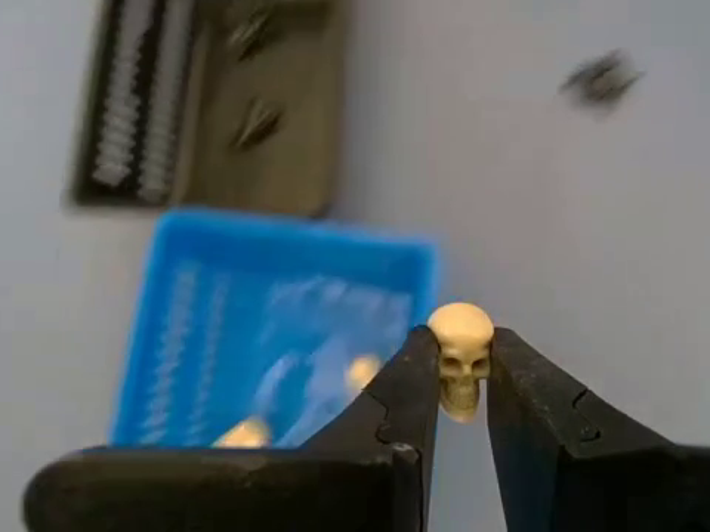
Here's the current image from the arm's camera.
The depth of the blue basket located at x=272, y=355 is 24 cm.
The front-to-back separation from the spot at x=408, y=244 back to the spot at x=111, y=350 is 9 cm.
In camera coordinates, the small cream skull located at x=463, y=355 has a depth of 10 cm.
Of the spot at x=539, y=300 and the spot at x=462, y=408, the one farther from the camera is the spot at x=539, y=300.
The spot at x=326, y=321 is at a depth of 23 cm.
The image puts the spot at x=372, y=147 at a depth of 24 cm.
